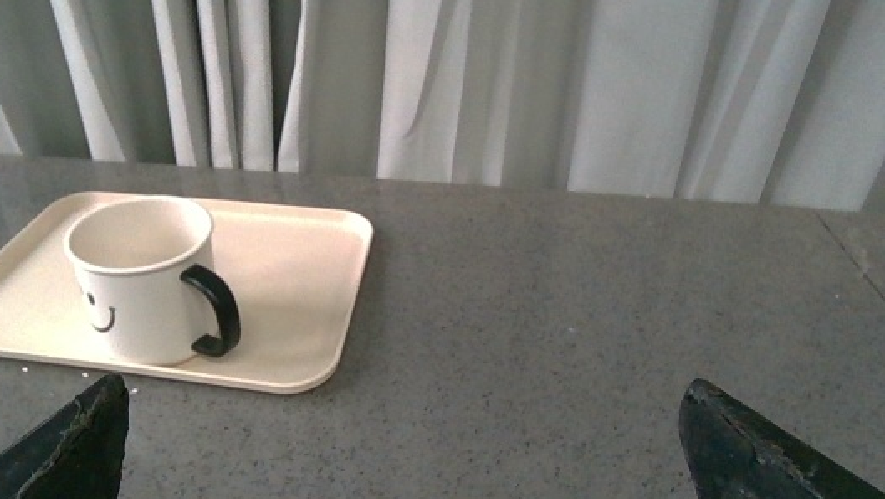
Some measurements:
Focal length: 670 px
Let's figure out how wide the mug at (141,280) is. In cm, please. approximately 8.0 cm
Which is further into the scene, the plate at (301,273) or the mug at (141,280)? the plate
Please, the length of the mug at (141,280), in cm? approximately 12.0 cm
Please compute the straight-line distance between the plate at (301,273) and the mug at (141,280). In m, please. approximately 0.168 m
